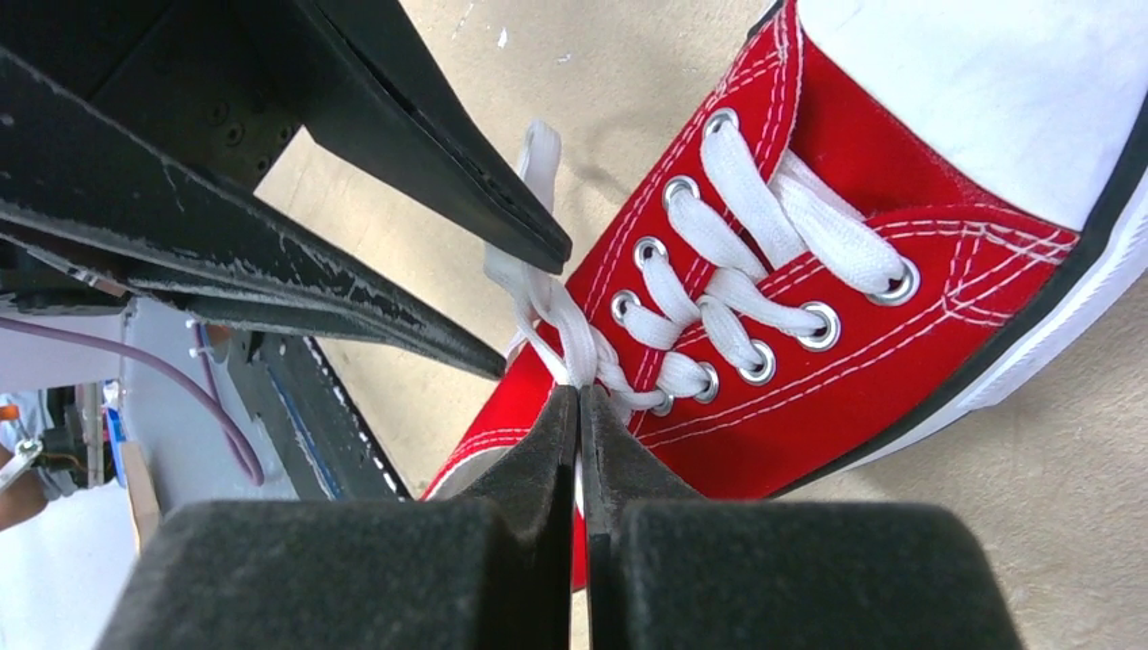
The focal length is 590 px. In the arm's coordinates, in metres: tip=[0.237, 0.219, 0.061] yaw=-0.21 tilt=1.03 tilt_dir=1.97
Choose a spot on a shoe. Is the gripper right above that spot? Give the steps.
Shoe: pixel (875, 237)
Spot straight below the gripper: (692, 369)
Gap right in the picture ≈ 0.068 m
Gap up in the picture ≈ 0.038 m
Picture right, in the arm's axes = (cos(yaw), sin(yaw)) = (cos(-0.21), sin(-0.21)) = (0.978, -0.208)
Picture up, in the arm's axes = (-sin(yaw), cos(yaw)) = (0.208, 0.978)
Move = gap right · picture right + gap up · picture up = 0.068 · (0.978, -0.208) + 0.038 · (0.208, 0.978) = (0.074, 0.023) m
Goal = tip + move = (0.237, 0.219) + (0.074, 0.023) = (0.311, 0.242) m
Distance to move = √(0.074² + 0.023²) = 0.077 m
Lined up (within 0.02 m)? 0.077 ≥ 0.02, so no
